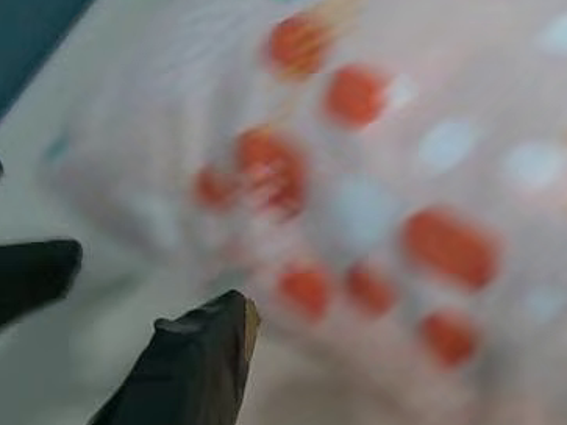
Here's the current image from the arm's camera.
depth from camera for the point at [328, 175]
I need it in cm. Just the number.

25.9

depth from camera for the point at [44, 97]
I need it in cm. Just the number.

60.3

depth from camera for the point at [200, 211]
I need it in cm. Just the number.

31.9

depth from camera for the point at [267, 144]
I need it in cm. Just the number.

28.4

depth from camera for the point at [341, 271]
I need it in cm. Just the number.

25.4

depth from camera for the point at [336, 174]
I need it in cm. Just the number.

25.6

